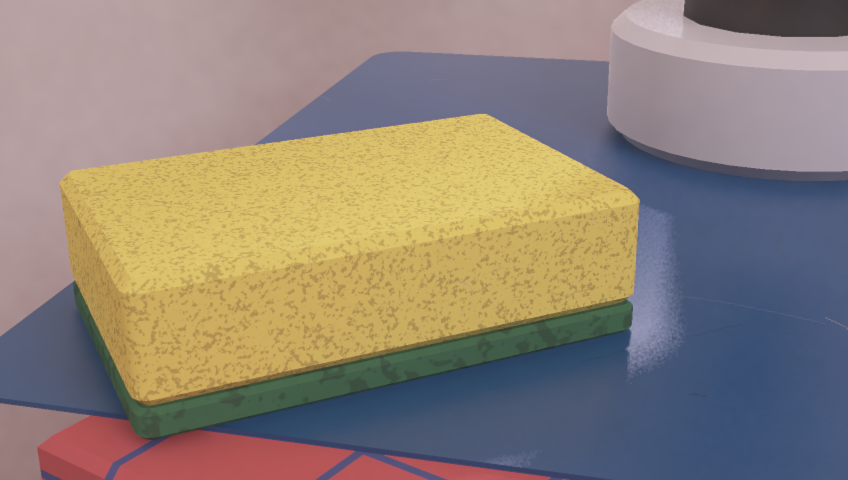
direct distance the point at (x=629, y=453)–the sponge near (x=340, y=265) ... 57 millimetres
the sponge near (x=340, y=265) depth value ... 201 millimetres
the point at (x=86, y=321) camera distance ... 235 millimetres
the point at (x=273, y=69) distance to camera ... 575 millimetres
